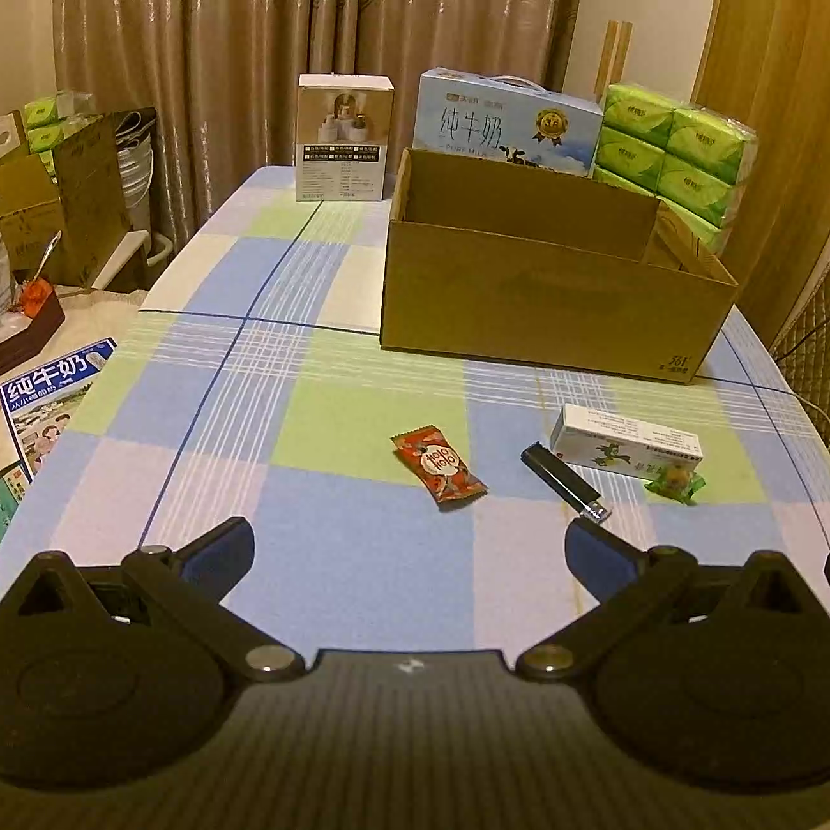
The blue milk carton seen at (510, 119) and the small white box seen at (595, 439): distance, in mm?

They're about 499mm apart.

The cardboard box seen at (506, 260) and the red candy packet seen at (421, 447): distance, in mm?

They're about 163mm apart.

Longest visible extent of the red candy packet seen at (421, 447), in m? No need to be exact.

About 0.06m, I think.

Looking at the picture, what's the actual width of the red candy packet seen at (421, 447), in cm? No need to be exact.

Just about 3cm.

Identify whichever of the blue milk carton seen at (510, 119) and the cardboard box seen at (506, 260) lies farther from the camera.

The blue milk carton is the more distant one.

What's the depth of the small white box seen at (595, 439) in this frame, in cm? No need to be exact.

34cm.

